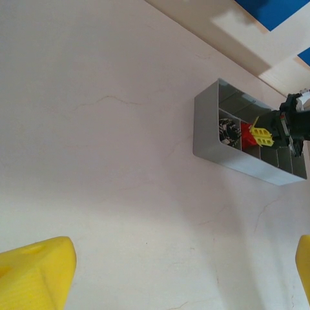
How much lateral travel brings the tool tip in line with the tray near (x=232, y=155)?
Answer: Right by 100 mm
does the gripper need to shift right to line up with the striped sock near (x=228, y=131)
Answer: Yes
